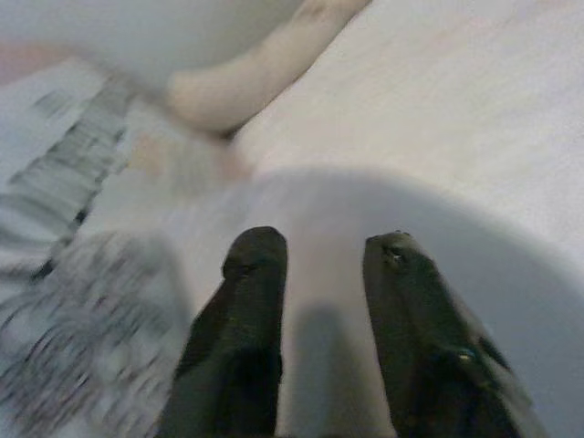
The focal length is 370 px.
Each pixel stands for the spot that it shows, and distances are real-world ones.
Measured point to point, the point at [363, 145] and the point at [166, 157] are 31.1 centimeters apart.
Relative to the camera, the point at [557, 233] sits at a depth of 31.3 centimeters.
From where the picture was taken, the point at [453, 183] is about 42.2 centimeters away.
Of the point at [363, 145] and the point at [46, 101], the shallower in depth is the point at [46, 101].
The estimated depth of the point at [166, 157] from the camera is 58.5 centimeters.
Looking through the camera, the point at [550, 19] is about 50.2 centimeters away.
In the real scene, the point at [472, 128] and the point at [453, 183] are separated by 9.4 centimeters, point to point.
